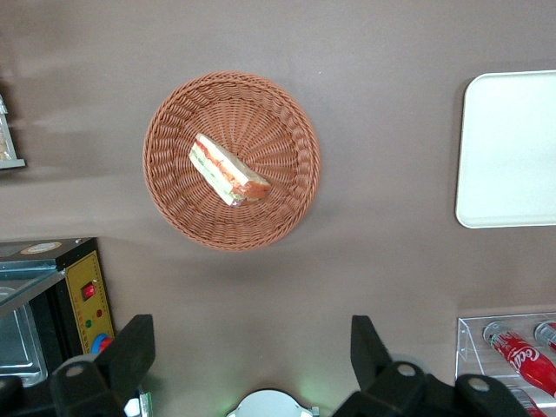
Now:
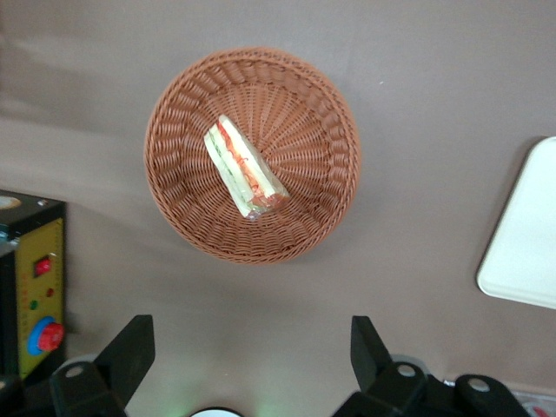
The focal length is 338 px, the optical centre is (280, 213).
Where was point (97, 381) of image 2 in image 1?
on the gripper
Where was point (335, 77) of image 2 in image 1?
[281, 79]
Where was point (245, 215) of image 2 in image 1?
[230, 204]
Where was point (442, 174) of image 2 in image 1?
[395, 133]
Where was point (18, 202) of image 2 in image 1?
[60, 244]
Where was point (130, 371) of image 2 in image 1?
on the gripper
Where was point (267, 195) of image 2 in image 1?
[242, 183]
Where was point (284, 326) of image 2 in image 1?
[299, 300]
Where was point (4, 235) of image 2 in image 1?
[54, 267]
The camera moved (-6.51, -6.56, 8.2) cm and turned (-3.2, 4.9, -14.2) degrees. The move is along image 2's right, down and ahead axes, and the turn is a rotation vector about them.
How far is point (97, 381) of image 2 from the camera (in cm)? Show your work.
In image 1: it moves with the camera, so can't triangulate
Depth ≈ 10.1 cm
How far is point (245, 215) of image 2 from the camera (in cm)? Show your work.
In image 1: (230, 204)
Lens distortion: small
Without the rotation = (230, 204) rotated by (3.2, -4.9, 14.2) degrees = (206, 169)
Shift in y = 169 - 215 = -46 px
Pixels from centre = 169 - 213 = -44 px
Depth = (focal length · move down - pixels from centre · move ahead) / shift = (338 · (-6.56) - (-44) · 8.2) / (-46) = (-2217.28 - (-360.8)) / (-46) = -1856.48 / (-46) = 40.4 cm
